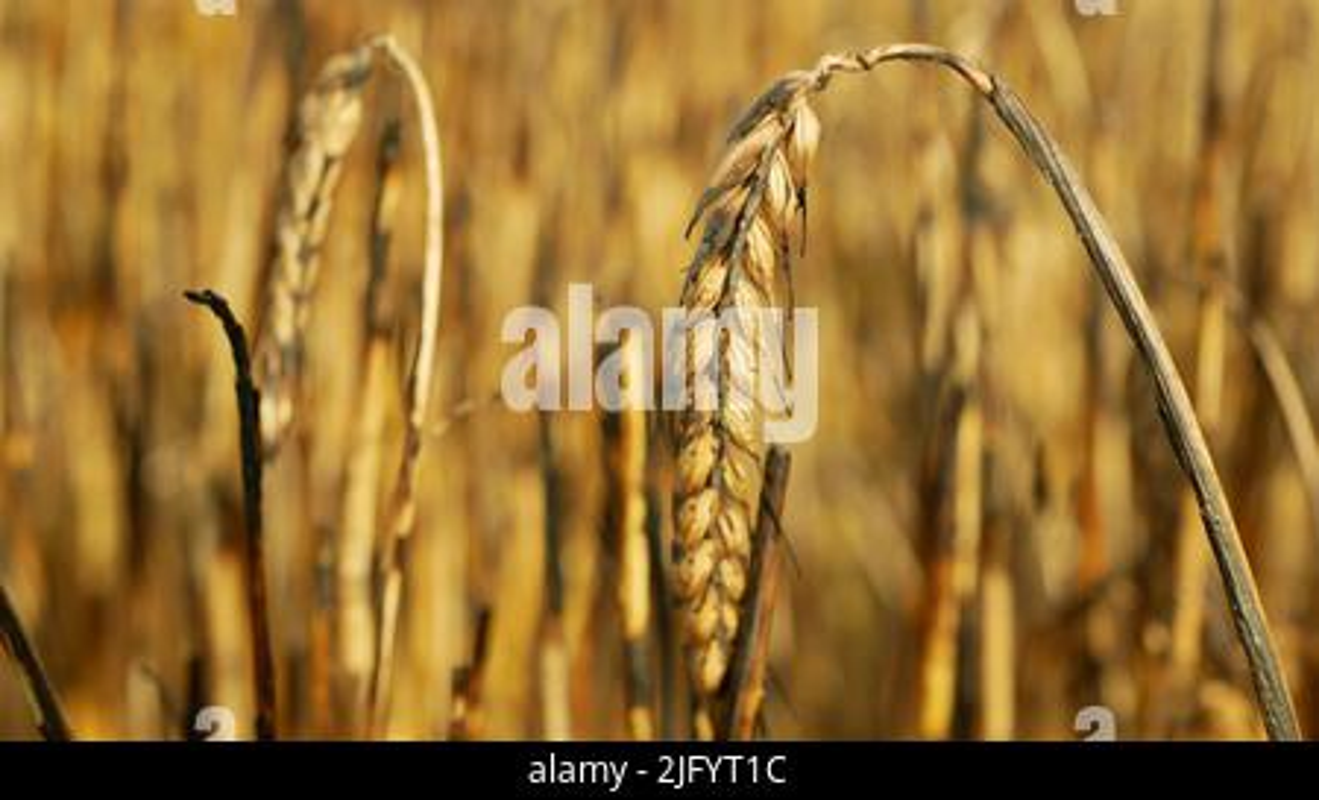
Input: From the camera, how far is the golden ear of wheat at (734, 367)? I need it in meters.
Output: Roughly 0.390 meters.
